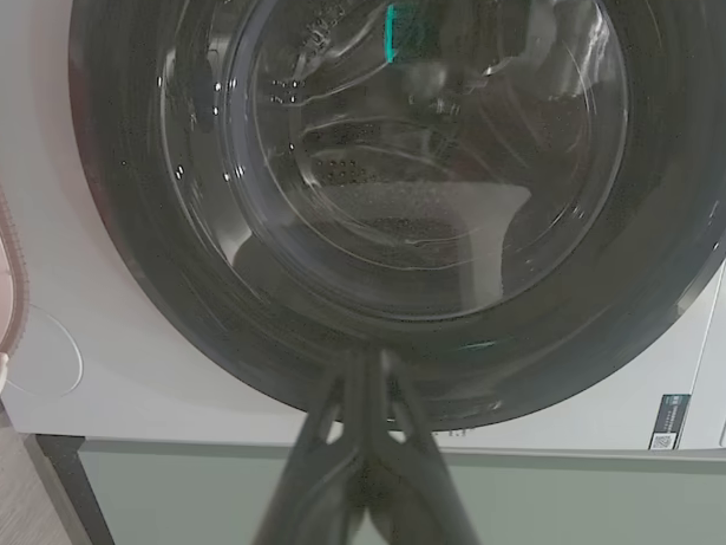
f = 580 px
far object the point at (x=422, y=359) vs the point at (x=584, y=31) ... point at (x=422, y=359)
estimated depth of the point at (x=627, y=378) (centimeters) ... 51.1
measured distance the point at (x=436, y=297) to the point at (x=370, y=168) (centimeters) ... 12.2
